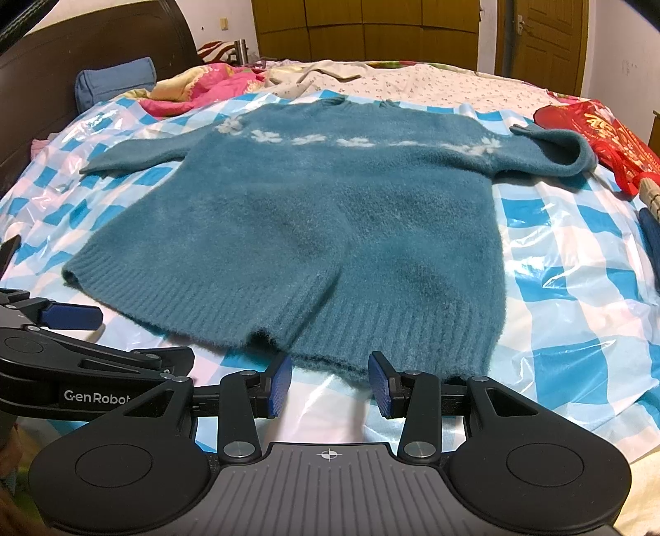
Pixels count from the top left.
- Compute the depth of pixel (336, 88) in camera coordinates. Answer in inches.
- ~22.8 in
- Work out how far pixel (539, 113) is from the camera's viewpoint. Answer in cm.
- ~44.1 cm
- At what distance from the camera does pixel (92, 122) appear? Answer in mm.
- ~539 mm
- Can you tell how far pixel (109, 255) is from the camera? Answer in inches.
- ~9.7 in
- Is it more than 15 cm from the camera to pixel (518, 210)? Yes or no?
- yes
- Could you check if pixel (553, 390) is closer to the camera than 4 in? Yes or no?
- no
